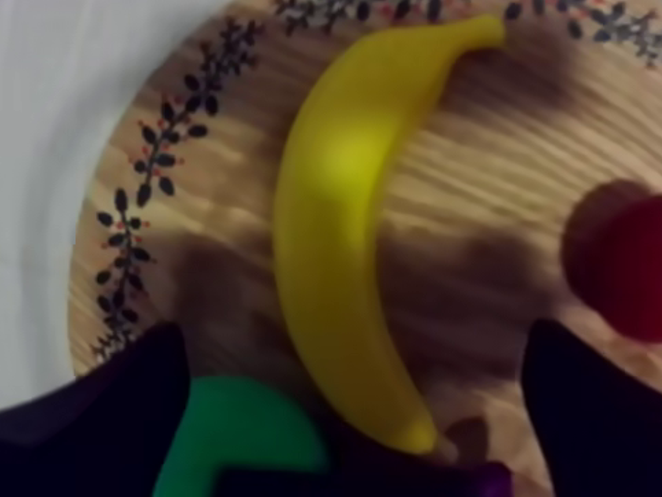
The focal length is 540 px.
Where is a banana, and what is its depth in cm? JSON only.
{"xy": [375, 94], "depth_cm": 14.9}
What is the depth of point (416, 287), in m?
0.19
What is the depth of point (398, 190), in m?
0.18
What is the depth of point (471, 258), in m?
0.18
